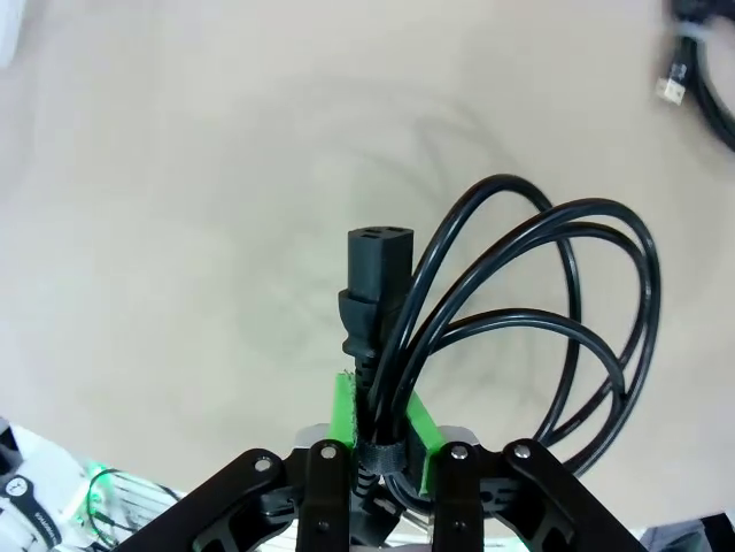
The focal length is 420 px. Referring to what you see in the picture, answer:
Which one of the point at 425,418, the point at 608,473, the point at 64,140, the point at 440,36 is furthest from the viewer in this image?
the point at 608,473

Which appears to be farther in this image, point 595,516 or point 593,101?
point 593,101

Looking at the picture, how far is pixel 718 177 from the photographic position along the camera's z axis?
19.2 cm

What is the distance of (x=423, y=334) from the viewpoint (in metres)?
0.126

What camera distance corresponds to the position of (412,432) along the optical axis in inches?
4.84

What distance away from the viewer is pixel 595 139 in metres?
0.198

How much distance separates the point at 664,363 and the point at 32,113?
49.1 cm

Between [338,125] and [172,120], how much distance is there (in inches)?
3.98

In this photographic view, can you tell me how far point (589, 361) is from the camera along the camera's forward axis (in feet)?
0.789

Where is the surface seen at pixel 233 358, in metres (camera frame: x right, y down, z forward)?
(-0.089, 0.047, 0.263)

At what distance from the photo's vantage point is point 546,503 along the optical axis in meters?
0.083

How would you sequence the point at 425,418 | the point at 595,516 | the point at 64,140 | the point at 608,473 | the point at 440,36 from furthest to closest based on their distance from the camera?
the point at 608,473 → the point at 64,140 → the point at 440,36 → the point at 425,418 → the point at 595,516

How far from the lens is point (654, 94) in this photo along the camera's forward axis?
0.604 feet

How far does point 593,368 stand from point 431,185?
0.157 meters

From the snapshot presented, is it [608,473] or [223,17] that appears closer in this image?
[223,17]

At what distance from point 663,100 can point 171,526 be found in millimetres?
291

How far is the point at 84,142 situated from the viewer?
22.4cm

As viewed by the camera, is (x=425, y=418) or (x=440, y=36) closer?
(x=425, y=418)

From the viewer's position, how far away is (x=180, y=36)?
0.199 meters

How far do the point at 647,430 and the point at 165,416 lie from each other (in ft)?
1.215

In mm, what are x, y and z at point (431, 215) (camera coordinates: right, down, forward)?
(33, -38, 221)

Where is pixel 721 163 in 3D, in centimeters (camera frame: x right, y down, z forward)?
(22.5, -7.8, 18.9)

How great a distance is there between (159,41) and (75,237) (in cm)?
14.8
